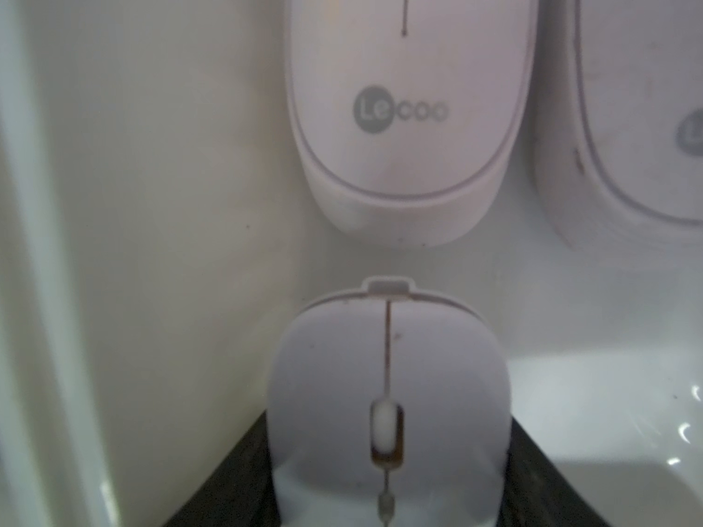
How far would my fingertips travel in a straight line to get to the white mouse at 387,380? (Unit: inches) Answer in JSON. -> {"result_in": 1.5}
